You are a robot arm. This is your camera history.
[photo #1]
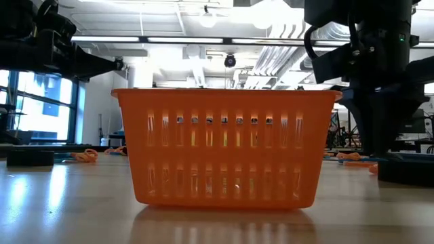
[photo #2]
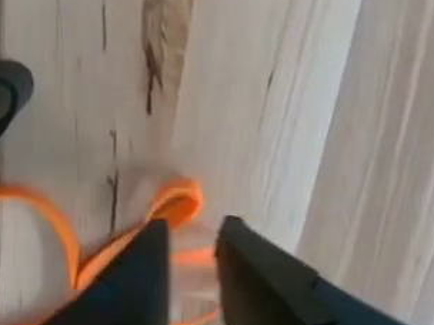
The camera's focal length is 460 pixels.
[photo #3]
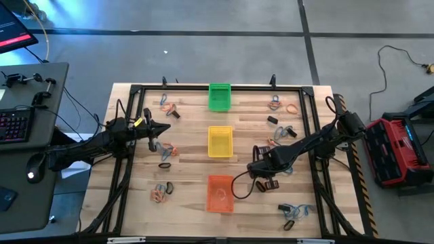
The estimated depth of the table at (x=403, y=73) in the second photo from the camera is 13 centimetres.
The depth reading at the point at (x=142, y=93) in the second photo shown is 12 centimetres.
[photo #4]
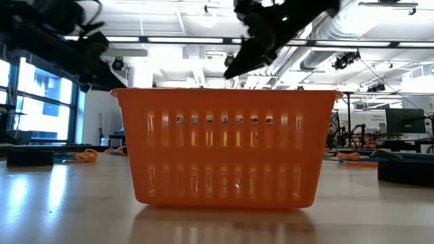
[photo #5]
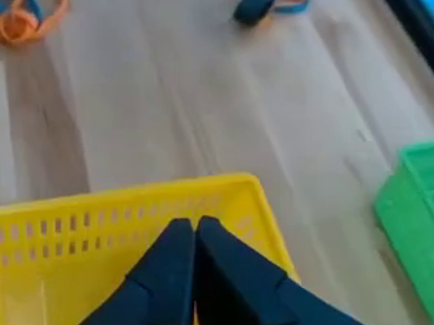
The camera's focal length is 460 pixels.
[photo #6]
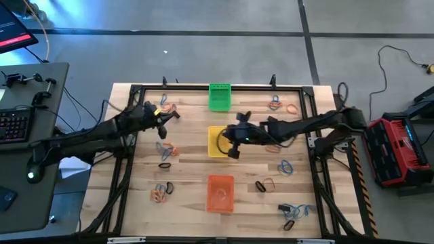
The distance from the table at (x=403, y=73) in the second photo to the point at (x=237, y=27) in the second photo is 5 centimetres.
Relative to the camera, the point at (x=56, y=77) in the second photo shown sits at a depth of 12 centimetres.
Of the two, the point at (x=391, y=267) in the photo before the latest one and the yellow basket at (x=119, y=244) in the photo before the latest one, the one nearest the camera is the yellow basket at (x=119, y=244) in the photo before the latest one.
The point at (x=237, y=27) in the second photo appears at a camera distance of 12 centimetres.
